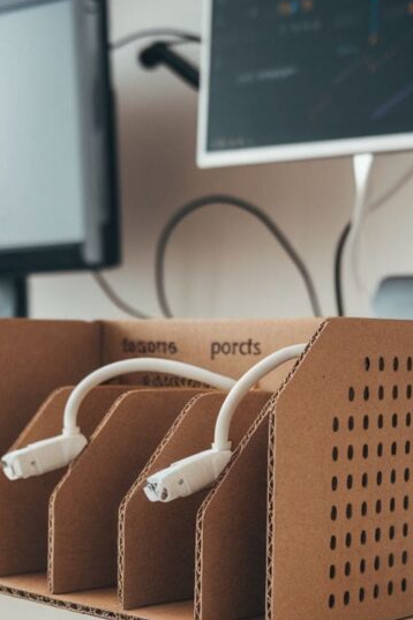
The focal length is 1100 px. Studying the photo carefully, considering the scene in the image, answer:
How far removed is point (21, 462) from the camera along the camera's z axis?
63cm

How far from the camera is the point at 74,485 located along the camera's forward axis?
0.63 m

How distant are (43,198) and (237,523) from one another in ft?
3.15

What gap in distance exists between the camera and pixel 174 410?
0.67 metres

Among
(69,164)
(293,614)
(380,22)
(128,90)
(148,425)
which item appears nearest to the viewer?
(293,614)

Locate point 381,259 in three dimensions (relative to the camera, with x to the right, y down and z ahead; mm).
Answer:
(213, -61, 1352)

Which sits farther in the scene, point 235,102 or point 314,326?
point 235,102

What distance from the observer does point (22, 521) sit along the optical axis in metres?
0.68

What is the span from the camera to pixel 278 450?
0.52m

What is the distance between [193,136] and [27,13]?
0.94 ft

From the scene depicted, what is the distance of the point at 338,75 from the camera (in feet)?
3.90

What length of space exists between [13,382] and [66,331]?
2.4 inches

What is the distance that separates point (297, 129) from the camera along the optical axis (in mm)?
1217

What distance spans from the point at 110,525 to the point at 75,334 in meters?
0.18

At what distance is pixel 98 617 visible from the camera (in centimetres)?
59

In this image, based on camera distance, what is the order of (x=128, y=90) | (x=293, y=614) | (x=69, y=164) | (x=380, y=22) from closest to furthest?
(x=293, y=614) < (x=380, y=22) < (x=69, y=164) < (x=128, y=90)

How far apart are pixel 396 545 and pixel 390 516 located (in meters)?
0.02

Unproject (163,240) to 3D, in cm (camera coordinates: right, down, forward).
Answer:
(-6, -10, 159)

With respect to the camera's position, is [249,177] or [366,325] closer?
[366,325]

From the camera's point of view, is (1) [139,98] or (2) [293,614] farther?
(1) [139,98]

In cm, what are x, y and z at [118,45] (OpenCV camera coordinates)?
(-13, -39, 164)

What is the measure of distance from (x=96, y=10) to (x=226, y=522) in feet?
3.21

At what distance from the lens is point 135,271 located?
1.64 meters
